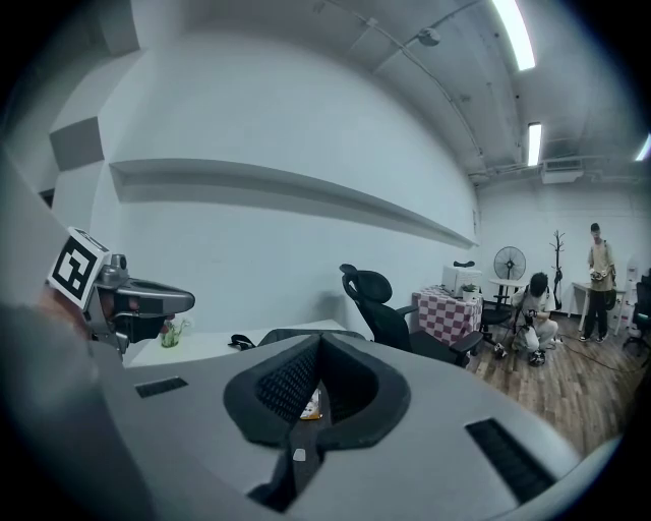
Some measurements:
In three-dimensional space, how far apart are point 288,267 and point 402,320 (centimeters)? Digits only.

61.2

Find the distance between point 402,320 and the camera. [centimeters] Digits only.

49.4

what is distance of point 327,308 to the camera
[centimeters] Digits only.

96.6

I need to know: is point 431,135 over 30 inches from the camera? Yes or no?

yes

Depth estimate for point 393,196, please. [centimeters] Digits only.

103.0

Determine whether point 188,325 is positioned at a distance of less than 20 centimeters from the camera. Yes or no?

no

